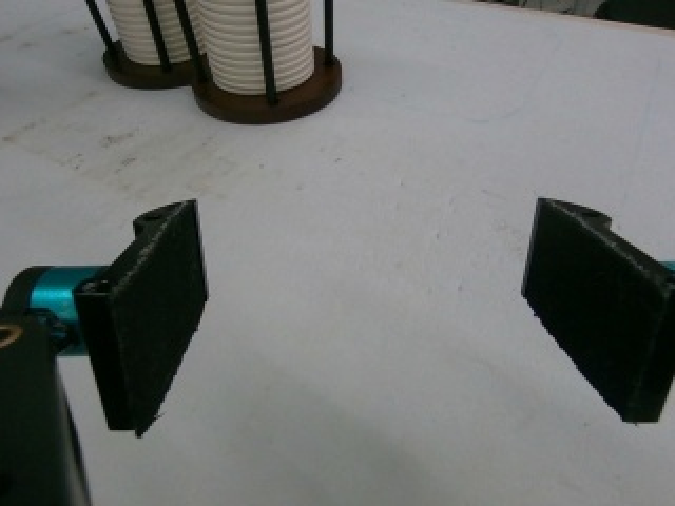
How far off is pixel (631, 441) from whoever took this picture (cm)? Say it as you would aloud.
fifteen centimetres
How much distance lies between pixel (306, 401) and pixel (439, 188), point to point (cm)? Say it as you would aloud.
fourteen centimetres
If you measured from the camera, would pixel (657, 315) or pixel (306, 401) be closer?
pixel (657, 315)
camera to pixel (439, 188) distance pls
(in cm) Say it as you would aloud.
twenty-five centimetres
